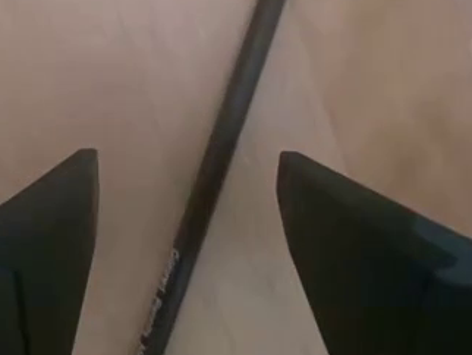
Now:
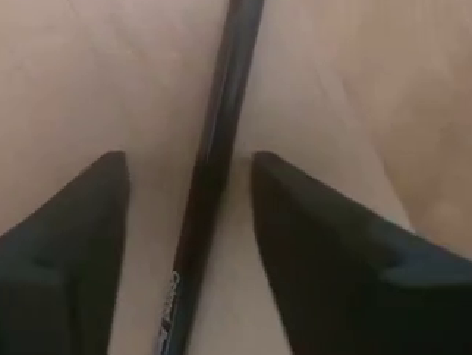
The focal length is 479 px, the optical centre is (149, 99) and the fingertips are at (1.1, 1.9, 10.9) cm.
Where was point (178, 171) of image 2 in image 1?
[186, 163]
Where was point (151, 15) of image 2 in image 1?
[183, 32]
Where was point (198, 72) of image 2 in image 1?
[215, 84]
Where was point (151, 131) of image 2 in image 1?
[171, 126]
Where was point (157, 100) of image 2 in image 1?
[178, 101]
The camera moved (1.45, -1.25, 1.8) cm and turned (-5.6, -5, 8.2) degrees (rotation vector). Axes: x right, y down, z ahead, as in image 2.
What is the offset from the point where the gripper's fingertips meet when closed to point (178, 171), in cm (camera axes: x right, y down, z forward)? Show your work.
Same point in image 1: (186, 163)
Lens distortion: small
Without the rotation = (186, 163) rotated by (5.6, 5, -8.2) degrees = (233, 107)
Shift in y = 107 − 171 = -64 px
Pixels from centre = 107 − 99 = 8 px
Depth = (focal length × move down − pixels from centre × move ahead) / shift = (479 × (-1.25) − 8 × 1.8) / (-64) = (-598.75 − 14.4) / (-64) = -613.15 / (-64) = 9.6 cm
Right of the camera = (x − centre x) × depth / focal length = (178 − 149) × 9.6 / 479 = 0.6 cm
Down from the camera = (y − centre y) × depth / focal length = (171 − 99) × 9.6 / 479 = 1.4 cm
Offset = (right, down, depth) − fingertips = (0.6, 1.4, 9.6) − (1.1, 1.9, 10.9) = (-0.5, -0.5, -1.3) cm
Between the fingers? yes
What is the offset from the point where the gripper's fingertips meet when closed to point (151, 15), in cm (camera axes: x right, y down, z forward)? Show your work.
Same point in image 1: (183, 32)
Lens distortion: small
Without the rotation = (183, 32) rotated by (5.6, 5, -8.2) degrees = (213, -25)
Shift in x = 213 − 151 = 62 px
Pixels from centre = 213 − 149 = 64 px
Depth = (focal length × move right − pixels from centre × move ahead) / shift = (479 × 1.45 − 64 × 1.8) / 62 = (694.55 − 115.2) / 62 = 579.35 / 62 = 9.3 cm
Right of the camera = (x − centre x) × depth / focal length = (151 − 149) × 9.3 / 479 = 0.0 cm
Down from the camera = (y − centre y) × depth / focal length = (15 − 99) × 9.3 / 479 = -1.6 cm
Offset = (right, down, depth) − fingertips = (0.0, -1.6, 9.3) − (1.1, 1.9, 10.9) = (-1.1, -3.5, -1.6) cm
Between the fingers? no
